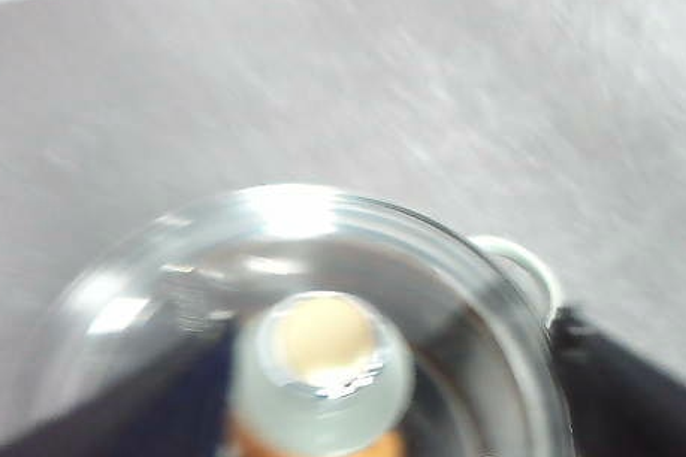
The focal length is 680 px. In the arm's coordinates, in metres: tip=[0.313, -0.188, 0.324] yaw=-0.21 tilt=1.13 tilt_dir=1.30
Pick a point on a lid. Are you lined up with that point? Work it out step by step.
Lid: pixel (483, 426)
Spot straight below the gripper: below the image
Offset right in the image ≈ 0.081 m
Offset up in the image ≈ 0.099 m
Image right, in the arm's axes = (cos(yaw), sin(yaw)) = (cos(-0.21), sin(-0.21)) = (0.978, -0.208)
Image up, in the arm's axes = (-sin(yaw), cos(yaw)) = (0.208, 0.978)
Move = offset right × image right + offset up × image up = 0.081 × (0.978, -0.208) + 0.099 × (0.208, 0.978) = (0.100, 0.080) m
Goal = tip + move = (0.313, -0.188) + (0.100, 0.080) = (0.413, -0.108) m
Length of the move = √(0.100² + 0.080²) = 0.128 m
Lined up (within 0.02 m)? 0.128 ≥ 0.02, so no
